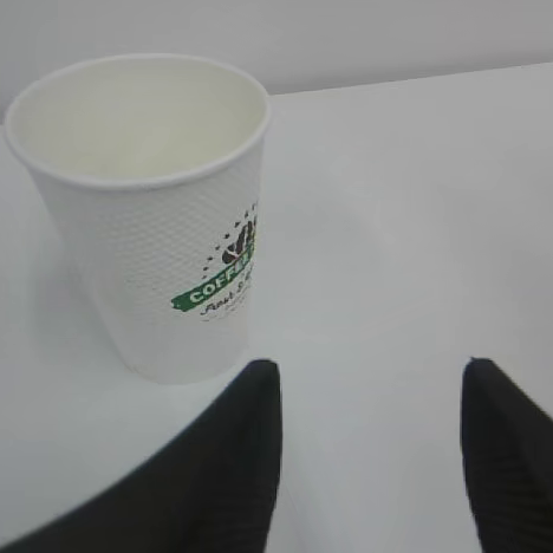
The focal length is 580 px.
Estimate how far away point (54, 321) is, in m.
0.268
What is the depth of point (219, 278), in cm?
21.5
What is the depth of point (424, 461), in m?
0.229
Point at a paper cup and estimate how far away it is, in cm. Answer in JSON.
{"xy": [161, 222], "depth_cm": 17.9}
